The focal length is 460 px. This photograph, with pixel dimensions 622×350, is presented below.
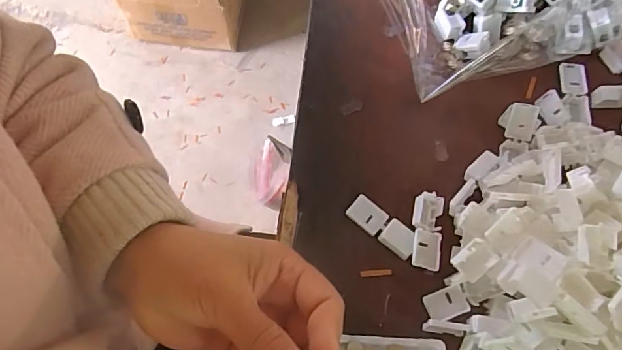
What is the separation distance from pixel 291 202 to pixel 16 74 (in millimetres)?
202

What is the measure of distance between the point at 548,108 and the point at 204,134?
0.894 m

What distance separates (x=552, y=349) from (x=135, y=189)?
0.276m

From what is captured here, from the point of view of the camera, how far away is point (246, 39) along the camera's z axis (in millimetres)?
1336

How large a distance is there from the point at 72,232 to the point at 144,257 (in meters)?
0.053

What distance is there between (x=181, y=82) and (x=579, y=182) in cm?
105.7

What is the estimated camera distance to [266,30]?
1313mm

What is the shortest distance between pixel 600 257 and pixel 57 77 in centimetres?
37.4

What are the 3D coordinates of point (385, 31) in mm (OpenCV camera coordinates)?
(66, -127, 400)

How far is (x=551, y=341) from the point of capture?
0.287 meters

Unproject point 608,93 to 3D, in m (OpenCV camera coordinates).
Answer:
(0.239, -0.065, 0.366)

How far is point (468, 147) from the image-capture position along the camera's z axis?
363 millimetres

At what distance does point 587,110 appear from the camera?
1.236 feet

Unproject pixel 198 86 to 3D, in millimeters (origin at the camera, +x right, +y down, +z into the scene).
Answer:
(-292, -231, 1187)

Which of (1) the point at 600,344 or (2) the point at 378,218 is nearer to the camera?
(1) the point at 600,344

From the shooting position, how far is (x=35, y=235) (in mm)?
231

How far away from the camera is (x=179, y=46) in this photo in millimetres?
1200

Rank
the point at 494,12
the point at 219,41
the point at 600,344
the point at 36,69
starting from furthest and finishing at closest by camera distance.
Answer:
the point at 219,41 > the point at 494,12 > the point at 36,69 > the point at 600,344

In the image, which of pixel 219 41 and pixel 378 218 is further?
pixel 219 41

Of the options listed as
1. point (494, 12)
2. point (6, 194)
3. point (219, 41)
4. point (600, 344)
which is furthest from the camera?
point (219, 41)

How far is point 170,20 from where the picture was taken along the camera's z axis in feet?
3.645

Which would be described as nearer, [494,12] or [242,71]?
[494,12]

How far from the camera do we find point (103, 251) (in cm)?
25.0
